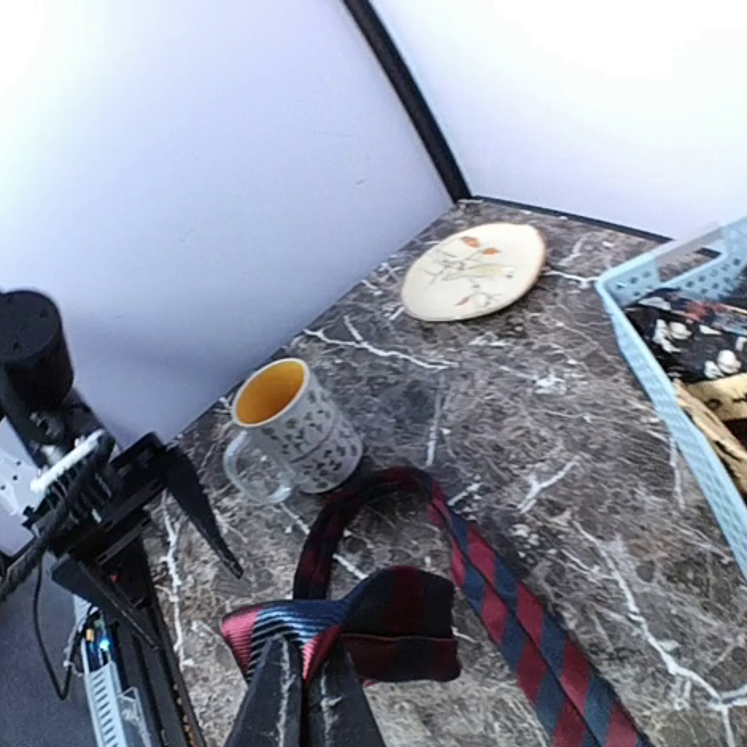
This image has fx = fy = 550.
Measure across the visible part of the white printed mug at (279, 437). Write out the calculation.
Physical span ≈ 13.4 cm
Edges: (242, 386), (320, 492)
Span in the image = sqrt((320 - 242)^2 + (492 - 386)^2) = 132 px
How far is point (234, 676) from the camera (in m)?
0.448
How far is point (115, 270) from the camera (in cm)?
72.4
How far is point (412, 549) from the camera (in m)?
0.452
